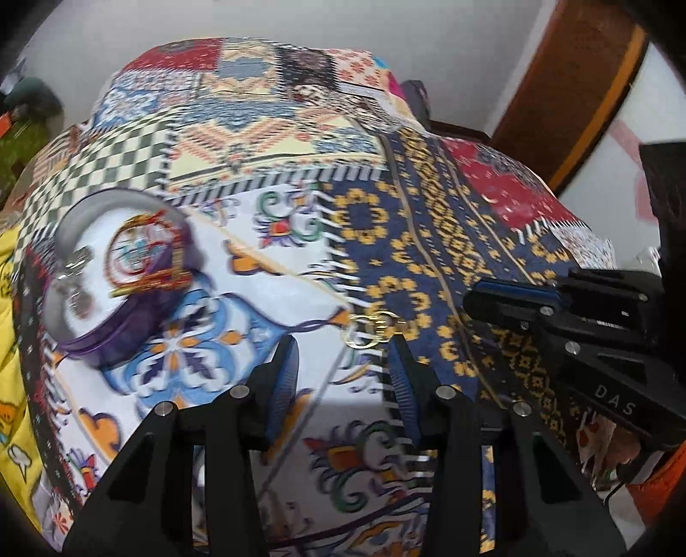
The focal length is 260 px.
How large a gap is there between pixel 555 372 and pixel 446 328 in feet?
0.283

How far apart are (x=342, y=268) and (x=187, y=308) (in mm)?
94

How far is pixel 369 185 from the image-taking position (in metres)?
0.188

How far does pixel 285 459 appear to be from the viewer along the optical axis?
94 mm

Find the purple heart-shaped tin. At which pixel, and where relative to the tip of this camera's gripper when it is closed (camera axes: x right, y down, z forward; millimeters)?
(124, 326), offset (-99, -12, -44)

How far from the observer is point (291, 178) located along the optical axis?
17.1 cm

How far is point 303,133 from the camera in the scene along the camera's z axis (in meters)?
0.194

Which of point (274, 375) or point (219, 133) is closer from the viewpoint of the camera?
point (274, 375)

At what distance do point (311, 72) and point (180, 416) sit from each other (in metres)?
0.653

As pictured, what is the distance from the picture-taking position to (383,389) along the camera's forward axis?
12.3 cm

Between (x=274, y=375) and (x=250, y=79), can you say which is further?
(x=250, y=79)

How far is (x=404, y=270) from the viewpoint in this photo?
170mm

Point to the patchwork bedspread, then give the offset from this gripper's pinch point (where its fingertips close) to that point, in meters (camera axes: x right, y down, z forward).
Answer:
[429, 223], offset (0.068, -0.077, 0.071)

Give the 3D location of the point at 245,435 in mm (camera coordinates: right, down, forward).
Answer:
(-28, 45, 61)

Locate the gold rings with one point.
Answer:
(377, 330)

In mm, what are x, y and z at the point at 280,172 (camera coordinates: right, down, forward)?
(-44, -72, 169)

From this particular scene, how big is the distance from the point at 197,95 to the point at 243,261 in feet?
1.514

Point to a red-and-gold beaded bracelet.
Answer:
[146, 257]

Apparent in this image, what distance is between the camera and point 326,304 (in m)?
0.143

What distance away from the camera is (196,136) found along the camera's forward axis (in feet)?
0.549

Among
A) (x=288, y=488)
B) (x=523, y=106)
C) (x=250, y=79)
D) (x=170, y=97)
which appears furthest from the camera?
(x=523, y=106)
